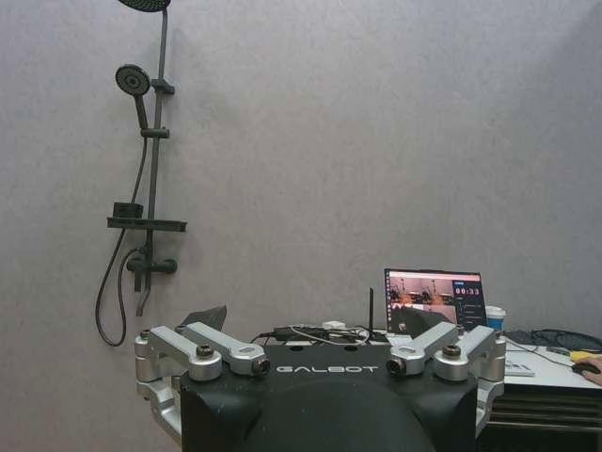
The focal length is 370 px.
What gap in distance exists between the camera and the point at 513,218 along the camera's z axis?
1.486 meters

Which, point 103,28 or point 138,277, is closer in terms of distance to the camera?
point 138,277

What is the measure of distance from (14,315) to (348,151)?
5.020 feet

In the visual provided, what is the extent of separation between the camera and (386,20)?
4.954 feet

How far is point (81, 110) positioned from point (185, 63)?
0.477 m

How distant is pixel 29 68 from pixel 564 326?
244.4cm

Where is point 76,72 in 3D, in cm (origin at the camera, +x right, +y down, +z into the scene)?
(-91.9, -64.9, 152.4)

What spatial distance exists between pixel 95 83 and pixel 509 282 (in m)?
1.889

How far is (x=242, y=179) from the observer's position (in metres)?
1.504

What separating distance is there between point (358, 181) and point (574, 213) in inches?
34.88

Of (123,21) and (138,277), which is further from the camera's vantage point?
(123,21)

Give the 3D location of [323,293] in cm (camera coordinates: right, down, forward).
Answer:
(10.6, 26.2, 148.8)

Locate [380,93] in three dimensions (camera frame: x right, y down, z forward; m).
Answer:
(0.343, -0.552, 1.504)

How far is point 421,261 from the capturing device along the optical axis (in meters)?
1.486

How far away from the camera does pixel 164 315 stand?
4.905ft

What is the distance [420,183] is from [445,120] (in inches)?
10.98

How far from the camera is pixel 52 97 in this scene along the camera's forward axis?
1523 mm

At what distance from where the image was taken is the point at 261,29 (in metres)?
1.516

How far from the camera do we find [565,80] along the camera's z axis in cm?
149.6

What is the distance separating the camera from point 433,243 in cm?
148.7
